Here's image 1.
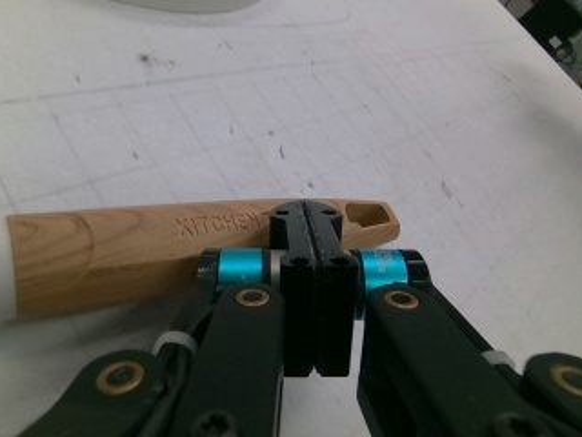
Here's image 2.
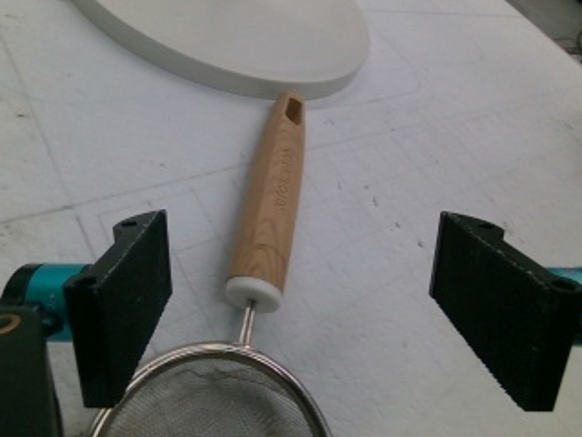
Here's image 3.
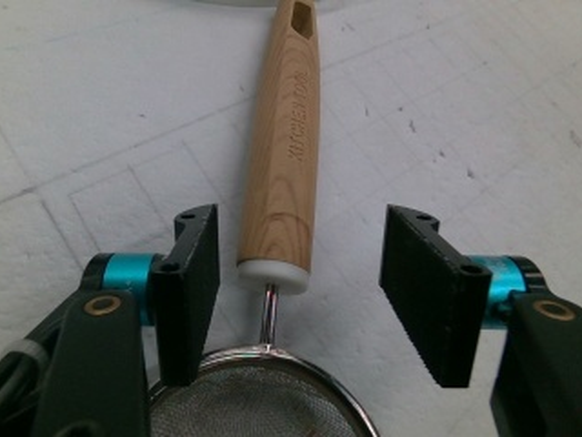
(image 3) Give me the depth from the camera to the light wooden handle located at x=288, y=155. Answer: Approximately 4.6 in.
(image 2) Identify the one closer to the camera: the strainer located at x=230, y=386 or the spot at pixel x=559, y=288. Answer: The spot at pixel x=559, y=288.
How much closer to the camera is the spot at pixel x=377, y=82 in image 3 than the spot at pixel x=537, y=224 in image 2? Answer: 3.3 in.
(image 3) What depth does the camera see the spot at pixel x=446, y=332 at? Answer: Approximately 2.9 in.
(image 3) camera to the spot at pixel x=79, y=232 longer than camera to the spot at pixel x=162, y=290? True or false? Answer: True.
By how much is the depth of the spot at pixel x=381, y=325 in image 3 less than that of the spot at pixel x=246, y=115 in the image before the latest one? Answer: 3.1 in.
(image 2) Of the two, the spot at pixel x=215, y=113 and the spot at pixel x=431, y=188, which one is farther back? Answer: The spot at pixel x=431, y=188.
